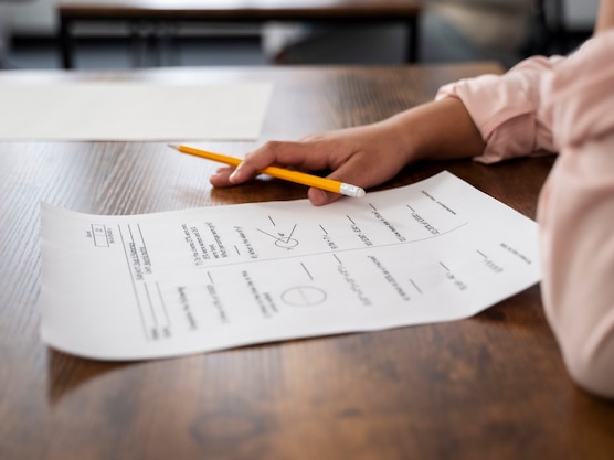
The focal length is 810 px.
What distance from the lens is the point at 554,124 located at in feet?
1.44

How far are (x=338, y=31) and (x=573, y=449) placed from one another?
2372 millimetres

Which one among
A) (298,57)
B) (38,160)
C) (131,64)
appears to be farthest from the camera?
(131,64)

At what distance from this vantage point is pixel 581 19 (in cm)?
465

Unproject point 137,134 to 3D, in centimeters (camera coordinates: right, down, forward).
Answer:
(-19, -11, 93)

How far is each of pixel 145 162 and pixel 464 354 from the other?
1.56 ft

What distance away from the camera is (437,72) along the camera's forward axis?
1.19m

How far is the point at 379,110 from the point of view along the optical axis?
1.00 meters

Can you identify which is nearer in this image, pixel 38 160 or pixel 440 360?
pixel 440 360

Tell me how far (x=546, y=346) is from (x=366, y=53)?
200 cm

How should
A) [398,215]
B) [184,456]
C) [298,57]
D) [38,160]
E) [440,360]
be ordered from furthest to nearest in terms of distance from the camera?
[298,57] > [38,160] > [398,215] > [440,360] > [184,456]

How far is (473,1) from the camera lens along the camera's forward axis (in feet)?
9.72

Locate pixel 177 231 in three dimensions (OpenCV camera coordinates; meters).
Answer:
(-0.10, 0.00, 0.64)

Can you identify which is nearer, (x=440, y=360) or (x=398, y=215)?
(x=440, y=360)

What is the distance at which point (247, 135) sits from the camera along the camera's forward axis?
92 cm

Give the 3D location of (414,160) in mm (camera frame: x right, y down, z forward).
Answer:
(107, -69, 805)

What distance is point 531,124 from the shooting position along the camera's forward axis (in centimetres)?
82

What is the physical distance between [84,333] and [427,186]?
0.37 m

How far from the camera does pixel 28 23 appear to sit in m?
4.64

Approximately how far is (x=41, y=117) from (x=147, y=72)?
27 cm

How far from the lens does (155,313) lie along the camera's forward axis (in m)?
0.51

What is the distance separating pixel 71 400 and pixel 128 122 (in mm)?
593

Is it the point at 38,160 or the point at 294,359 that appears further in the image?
the point at 38,160
